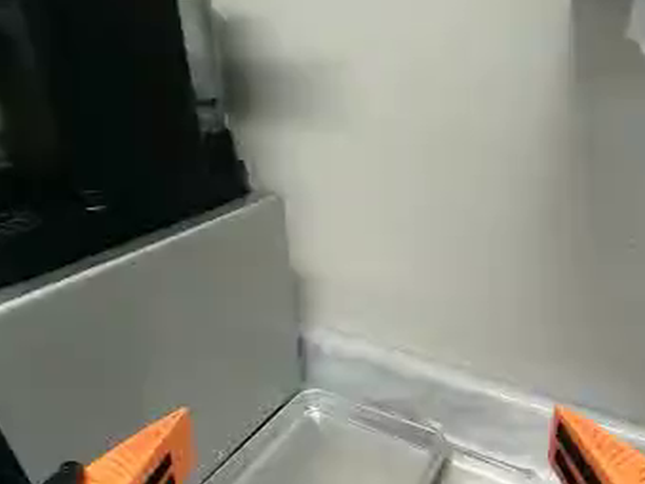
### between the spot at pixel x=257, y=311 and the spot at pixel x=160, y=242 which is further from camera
The spot at pixel x=257, y=311

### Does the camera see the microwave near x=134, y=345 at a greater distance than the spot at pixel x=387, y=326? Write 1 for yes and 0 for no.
0

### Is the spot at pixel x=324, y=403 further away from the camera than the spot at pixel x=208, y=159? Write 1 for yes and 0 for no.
1

